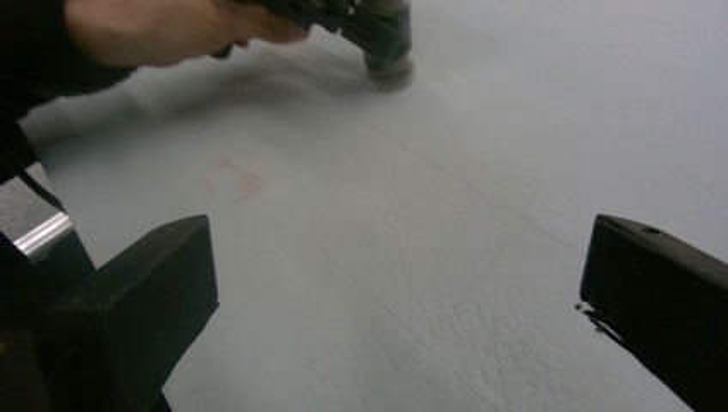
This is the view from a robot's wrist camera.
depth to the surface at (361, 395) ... 6.8 in
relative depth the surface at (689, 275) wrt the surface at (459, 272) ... -5.3 in
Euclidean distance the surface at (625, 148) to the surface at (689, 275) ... 8.0 in
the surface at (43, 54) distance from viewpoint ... 9.6 in
